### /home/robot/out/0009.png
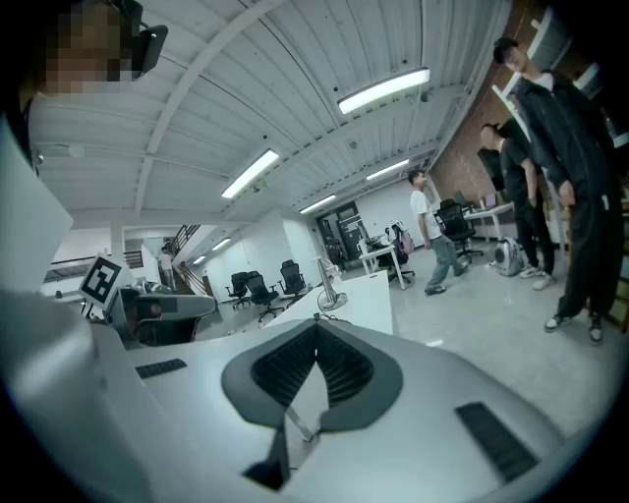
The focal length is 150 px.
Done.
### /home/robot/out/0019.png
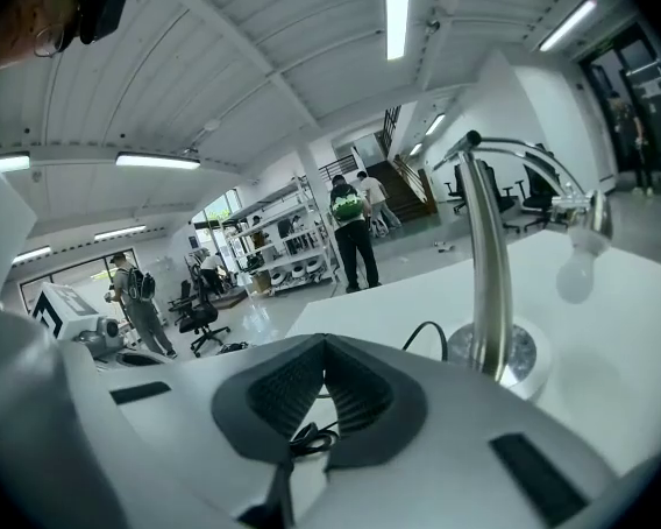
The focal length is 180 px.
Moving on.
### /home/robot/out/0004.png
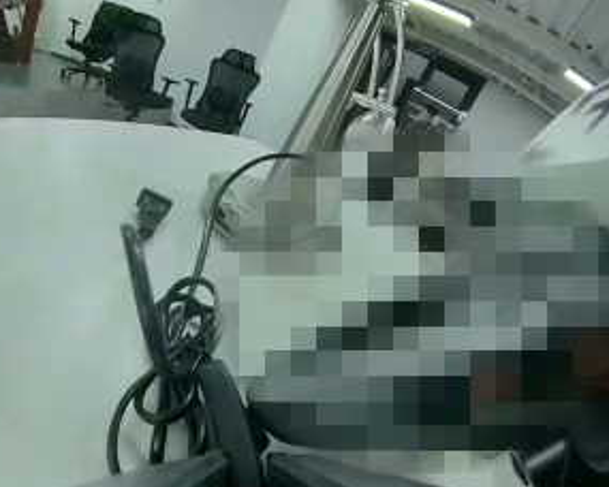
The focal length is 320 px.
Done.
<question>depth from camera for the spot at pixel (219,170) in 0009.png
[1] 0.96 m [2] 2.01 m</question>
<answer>2</answer>
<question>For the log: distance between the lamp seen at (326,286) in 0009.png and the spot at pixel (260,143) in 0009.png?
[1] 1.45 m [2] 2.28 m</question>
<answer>2</answer>
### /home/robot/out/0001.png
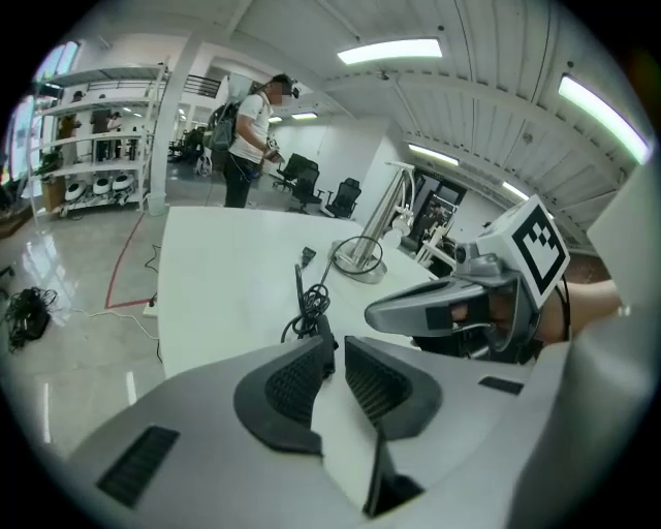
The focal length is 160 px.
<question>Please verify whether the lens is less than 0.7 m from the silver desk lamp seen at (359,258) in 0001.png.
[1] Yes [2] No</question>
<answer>1</answer>
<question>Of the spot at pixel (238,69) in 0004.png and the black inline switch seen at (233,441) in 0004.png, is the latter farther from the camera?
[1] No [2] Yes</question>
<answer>1</answer>
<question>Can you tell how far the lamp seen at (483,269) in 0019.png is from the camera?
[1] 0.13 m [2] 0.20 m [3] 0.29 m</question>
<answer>1</answer>
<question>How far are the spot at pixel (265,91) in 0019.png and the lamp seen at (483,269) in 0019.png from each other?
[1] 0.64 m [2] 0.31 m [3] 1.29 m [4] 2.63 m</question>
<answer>4</answer>
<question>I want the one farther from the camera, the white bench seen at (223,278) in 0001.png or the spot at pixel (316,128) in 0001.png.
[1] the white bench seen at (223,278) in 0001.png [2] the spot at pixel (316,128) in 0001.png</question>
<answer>2</answer>
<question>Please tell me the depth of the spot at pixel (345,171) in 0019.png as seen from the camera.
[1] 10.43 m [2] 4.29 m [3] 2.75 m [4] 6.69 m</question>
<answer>2</answer>
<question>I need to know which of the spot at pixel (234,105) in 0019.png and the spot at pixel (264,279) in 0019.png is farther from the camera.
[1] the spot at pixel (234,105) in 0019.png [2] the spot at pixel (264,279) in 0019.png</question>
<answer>2</answer>
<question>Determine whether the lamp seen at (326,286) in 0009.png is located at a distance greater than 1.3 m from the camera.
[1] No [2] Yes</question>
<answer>1</answer>
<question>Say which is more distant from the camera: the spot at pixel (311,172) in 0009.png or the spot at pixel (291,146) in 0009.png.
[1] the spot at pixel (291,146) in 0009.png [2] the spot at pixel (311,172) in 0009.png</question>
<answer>2</answer>
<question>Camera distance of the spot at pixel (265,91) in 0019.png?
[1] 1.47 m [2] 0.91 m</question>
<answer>1</answer>
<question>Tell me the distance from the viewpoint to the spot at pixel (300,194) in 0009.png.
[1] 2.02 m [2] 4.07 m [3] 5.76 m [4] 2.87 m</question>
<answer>2</answer>
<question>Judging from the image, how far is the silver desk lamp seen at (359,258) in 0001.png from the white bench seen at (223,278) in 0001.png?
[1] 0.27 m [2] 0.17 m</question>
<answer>1</answer>
